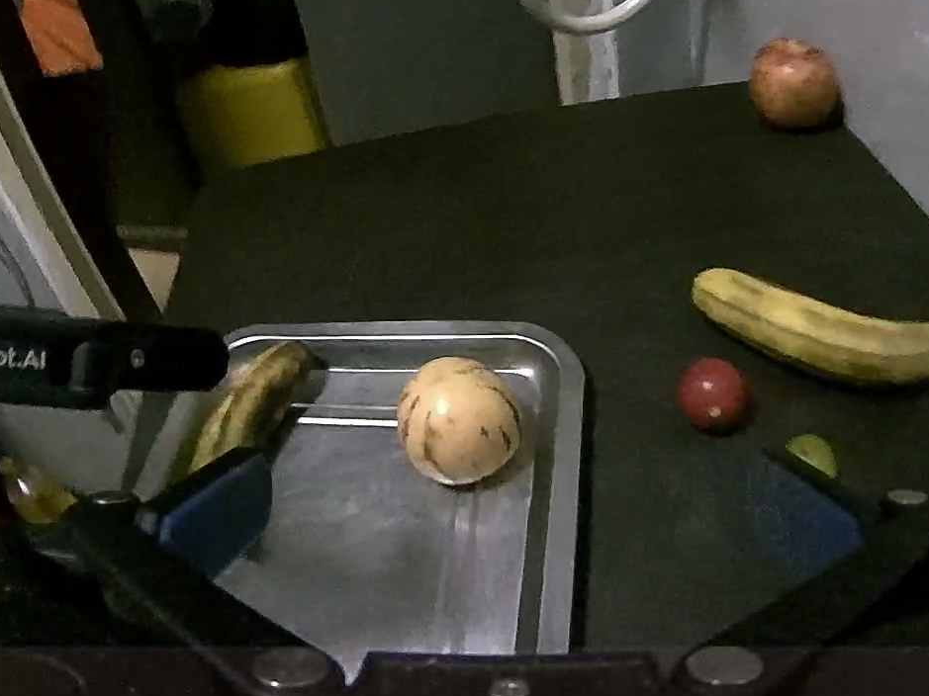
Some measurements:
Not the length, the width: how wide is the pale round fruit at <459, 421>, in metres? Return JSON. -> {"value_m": 0.053}
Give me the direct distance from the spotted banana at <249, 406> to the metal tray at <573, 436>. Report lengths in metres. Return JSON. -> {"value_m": 0.148}
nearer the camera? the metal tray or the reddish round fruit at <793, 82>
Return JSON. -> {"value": "metal tray"}
